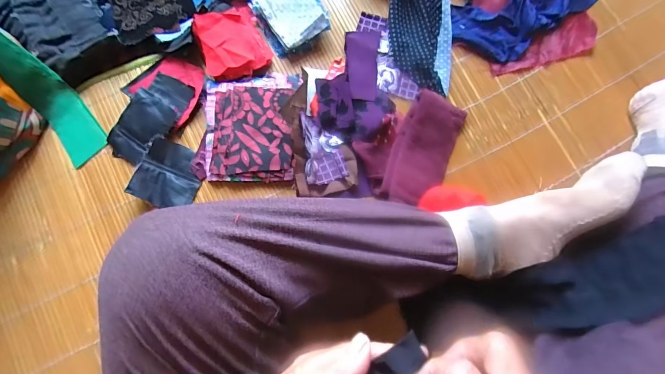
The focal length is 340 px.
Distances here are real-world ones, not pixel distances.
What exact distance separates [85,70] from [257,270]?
1.151 feet

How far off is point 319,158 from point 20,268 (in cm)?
35.9

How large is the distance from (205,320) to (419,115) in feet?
1.038

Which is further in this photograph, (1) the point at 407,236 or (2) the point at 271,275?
(1) the point at 407,236

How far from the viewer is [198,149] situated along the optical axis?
398mm

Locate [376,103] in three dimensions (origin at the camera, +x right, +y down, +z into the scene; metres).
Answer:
(0.055, -0.103, 0.420)

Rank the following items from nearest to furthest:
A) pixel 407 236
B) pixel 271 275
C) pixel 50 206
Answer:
pixel 271 275 → pixel 407 236 → pixel 50 206

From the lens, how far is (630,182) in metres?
0.350

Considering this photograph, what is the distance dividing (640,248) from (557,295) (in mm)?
91

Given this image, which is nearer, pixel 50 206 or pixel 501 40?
pixel 50 206

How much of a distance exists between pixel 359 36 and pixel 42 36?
396 mm

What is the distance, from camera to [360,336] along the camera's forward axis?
8.19 inches

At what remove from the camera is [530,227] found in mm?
352

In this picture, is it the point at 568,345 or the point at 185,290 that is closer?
the point at 185,290

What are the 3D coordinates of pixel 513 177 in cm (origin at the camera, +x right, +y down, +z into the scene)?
(22.8, -1.1, 42.4)

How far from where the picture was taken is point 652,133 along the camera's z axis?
1.337ft

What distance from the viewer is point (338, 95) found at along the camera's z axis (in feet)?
1.339

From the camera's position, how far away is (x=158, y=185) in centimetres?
39.3

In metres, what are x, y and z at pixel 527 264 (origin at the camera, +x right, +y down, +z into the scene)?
(0.207, 0.082, 0.357)

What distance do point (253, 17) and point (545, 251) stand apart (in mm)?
446

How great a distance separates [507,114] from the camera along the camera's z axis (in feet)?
1.436

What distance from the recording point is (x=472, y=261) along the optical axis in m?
0.354

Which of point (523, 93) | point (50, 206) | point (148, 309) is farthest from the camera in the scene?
point (523, 93)
